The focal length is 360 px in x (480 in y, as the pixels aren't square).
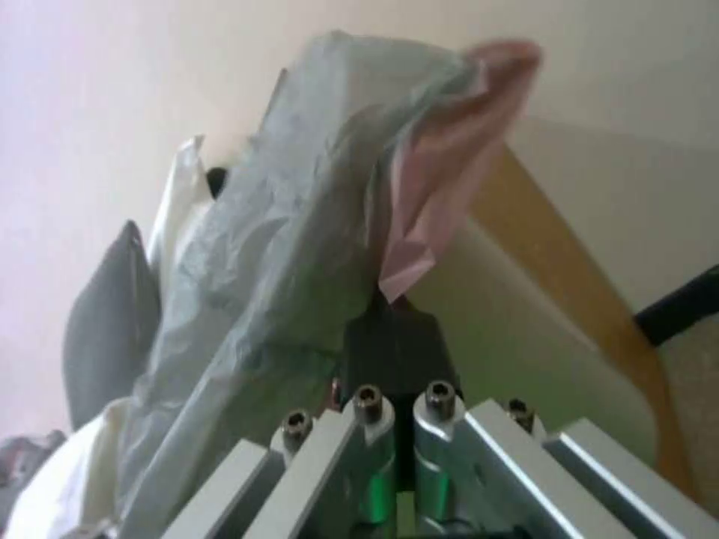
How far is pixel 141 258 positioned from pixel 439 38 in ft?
2.267

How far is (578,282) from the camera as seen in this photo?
539 mm

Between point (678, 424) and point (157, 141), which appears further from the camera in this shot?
point (157, 141)

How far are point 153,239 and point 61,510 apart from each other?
22.55 inches

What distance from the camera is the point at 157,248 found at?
824 mm

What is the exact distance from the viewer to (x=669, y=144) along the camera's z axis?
532 mm

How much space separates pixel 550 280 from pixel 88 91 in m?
1.231

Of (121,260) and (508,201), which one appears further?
(121,260)

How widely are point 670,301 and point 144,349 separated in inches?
37.97

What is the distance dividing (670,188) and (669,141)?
0.055 m

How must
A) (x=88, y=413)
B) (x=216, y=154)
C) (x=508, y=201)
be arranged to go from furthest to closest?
(x=216, y=154), (x=88, y=413), (x=508, y=201)

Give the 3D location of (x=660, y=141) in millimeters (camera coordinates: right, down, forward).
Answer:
(447, -146, 535)

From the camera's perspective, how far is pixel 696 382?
540mm

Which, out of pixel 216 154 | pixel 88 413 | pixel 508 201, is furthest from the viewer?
pixel 216 154

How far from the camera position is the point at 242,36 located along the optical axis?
76.4 cm

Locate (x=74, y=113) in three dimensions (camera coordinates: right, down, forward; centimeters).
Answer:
(-81.6, -34.1, 103.0)

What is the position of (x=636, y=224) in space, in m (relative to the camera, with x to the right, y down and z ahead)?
(0.450, -0.059, 0.588)

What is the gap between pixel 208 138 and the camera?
902 mm

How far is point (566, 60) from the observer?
54.6 centimetres

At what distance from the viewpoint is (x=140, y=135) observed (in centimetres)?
100.5

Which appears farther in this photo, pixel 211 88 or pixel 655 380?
pixel 211 88

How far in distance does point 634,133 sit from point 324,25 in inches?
20.42

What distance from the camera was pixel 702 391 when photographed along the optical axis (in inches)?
20.59
